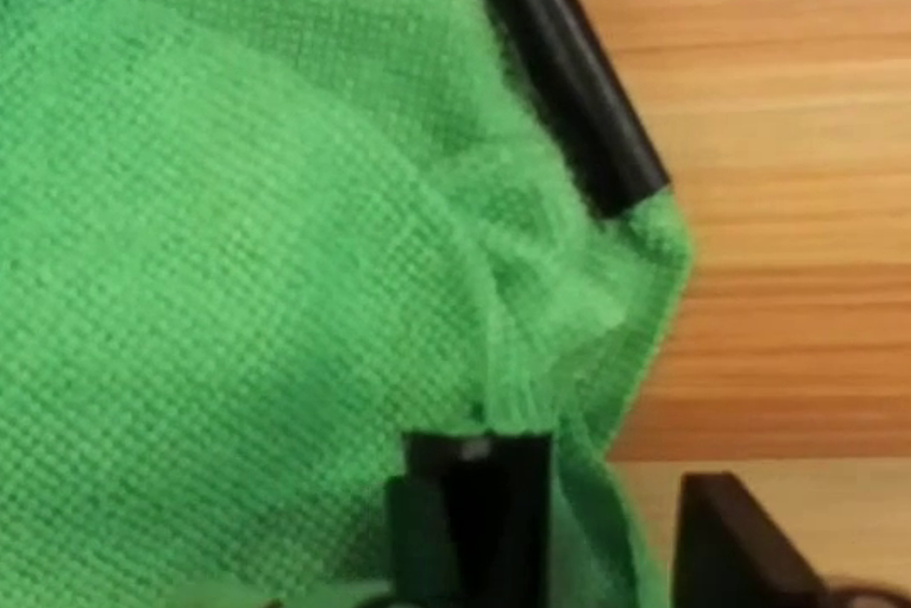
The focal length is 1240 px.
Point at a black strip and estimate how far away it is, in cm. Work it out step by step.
Position in the image: (559, 44)
Endpoints: (521, 70), (595, 33)
Size in pixels = √((595 − 521)² + (70 − 33)²) = 83 px
Physical size ≈ 1.1 cm
Distance = focal length × physical size / size in pixels = 1240 × 1.1 / 83 = 16.4 cm
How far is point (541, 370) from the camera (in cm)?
17.4
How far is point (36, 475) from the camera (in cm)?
16.5
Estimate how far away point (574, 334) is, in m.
0.176
